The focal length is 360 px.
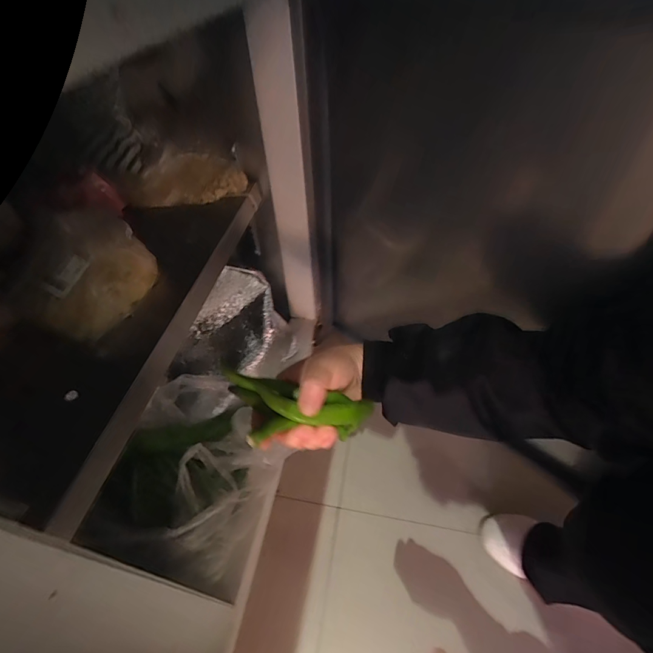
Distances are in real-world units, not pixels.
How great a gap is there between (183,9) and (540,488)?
94.6 centimetres

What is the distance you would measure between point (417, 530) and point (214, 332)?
0.545 m

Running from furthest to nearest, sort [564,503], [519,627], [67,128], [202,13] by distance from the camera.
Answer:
[564,503], [519,627], [67,128], [202,13]

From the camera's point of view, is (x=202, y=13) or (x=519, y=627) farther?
(x=519, y=627)

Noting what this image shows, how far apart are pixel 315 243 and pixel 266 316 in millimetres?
156

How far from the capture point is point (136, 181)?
48.8 cm

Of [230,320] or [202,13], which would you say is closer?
[202,13]

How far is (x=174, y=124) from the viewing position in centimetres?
49.8

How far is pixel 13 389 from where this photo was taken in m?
0.300

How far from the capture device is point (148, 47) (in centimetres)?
43.7

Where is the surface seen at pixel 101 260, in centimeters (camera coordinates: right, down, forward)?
(-21.2, -6.2, 33.7)

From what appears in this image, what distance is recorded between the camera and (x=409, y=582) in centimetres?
64.4

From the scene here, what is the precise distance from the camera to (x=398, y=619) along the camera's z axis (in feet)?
2.111

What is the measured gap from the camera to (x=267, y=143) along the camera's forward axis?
0.496 m

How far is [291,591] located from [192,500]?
0.363 m

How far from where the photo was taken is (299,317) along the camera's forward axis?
0.787m

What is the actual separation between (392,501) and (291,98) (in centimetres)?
72.4

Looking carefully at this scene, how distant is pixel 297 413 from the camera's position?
31.6cm

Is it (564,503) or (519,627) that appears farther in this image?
(564,503)

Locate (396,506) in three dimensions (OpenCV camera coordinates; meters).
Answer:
(0.142, 0.365, 0.729)

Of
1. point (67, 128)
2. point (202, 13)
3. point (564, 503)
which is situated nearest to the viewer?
point (202, 13)

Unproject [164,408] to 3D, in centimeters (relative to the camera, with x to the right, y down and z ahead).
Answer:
(-22.3, 11.2, 49.4)

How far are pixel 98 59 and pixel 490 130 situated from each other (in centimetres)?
48.6
